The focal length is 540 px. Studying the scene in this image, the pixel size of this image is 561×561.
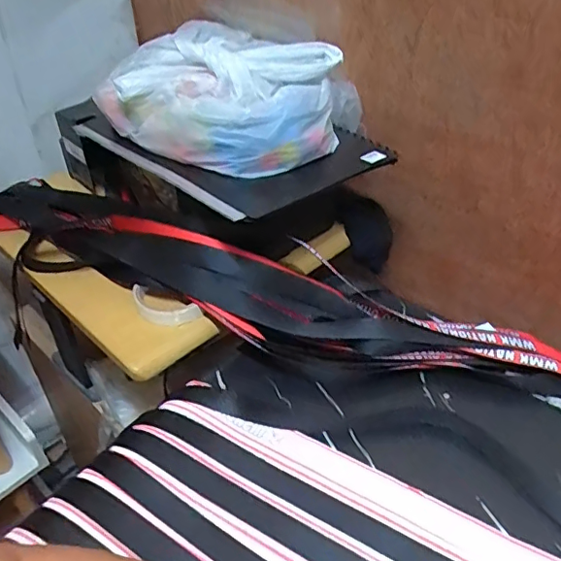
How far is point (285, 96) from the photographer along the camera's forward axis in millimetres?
607

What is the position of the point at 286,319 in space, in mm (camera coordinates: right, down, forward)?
(7, 44, 603)

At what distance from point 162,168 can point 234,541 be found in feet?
1.31

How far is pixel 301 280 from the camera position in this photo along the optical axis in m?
0.60

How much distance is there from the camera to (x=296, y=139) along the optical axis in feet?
1.91

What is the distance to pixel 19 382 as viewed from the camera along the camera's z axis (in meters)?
1.14

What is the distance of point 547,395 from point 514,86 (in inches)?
13.14

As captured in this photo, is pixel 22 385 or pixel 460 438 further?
pixel 22 385

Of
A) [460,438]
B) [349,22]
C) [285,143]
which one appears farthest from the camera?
[349,22]

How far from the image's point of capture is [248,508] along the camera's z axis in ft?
1.53

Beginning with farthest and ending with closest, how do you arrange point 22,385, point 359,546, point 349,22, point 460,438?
1. point 22,385
2. point 349,22
3. point 460,438
4. point 359,546

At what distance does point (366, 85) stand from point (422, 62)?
9.2 cm

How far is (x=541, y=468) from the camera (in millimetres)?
489

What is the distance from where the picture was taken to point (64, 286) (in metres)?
0.67

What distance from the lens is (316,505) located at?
1.522 feet

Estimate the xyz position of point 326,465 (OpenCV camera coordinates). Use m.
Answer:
(0.042, 0.167, 0.487)

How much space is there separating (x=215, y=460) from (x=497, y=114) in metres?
0.49

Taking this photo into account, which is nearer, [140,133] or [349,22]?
[140,133]

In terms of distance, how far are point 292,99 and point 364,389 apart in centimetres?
32.8

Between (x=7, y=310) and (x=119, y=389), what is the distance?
17.91 inches

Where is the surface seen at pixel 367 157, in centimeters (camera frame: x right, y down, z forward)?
(10.2, -14.4, 63.4)

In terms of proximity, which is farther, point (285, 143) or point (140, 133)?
point (140, 133)

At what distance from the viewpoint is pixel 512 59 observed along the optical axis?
588mm
